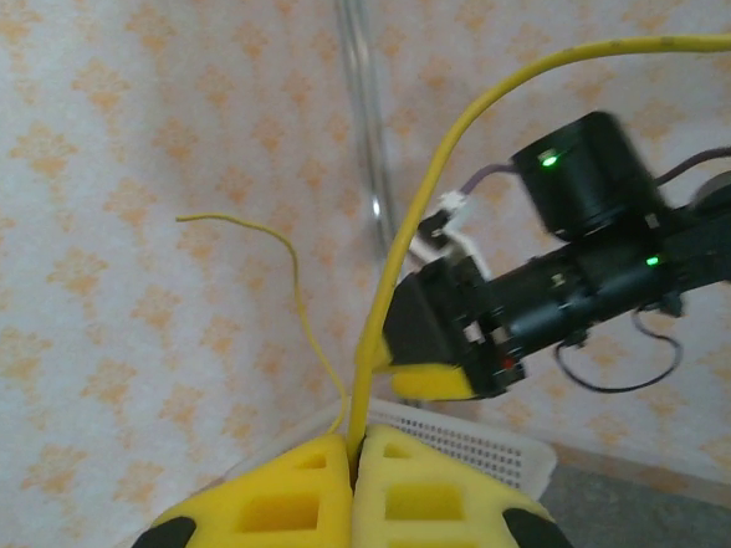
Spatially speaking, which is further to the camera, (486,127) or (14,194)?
(486,127)

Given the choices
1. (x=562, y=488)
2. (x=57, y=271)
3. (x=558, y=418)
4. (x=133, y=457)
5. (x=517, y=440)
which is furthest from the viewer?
(x=558, y=418)

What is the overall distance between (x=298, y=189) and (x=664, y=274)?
20.61 inches

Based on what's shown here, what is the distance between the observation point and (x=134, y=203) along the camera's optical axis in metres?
0.53

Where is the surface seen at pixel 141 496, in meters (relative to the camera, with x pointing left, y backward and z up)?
(0.255, -0.546, -0.253)

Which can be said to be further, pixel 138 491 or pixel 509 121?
pixel 509 121

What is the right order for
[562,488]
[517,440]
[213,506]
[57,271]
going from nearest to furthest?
[213,506] → [57,271] → [517,440] → [562,488]

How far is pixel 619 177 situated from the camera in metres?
0.30

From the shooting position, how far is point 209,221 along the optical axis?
0.61 meters

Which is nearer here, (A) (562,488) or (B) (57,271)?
(B) (57,271)

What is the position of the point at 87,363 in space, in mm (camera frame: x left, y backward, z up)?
(289, -499, -93)

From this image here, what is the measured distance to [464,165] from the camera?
0.76 metres

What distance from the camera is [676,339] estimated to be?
0.64 meters

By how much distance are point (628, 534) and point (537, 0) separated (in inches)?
26.17

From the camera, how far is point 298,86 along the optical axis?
28.21 inches

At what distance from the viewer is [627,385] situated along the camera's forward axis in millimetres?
691

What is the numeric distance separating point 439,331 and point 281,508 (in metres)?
0.22

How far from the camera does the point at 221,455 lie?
629 mm

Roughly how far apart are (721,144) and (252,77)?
22.68 inches

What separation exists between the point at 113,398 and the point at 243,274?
216 mm

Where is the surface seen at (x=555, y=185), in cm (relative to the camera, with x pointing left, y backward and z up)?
(-11.9, -30.8, 5.5)

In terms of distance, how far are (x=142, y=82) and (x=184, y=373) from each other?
33.8 cm

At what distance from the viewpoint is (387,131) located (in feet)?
2.69
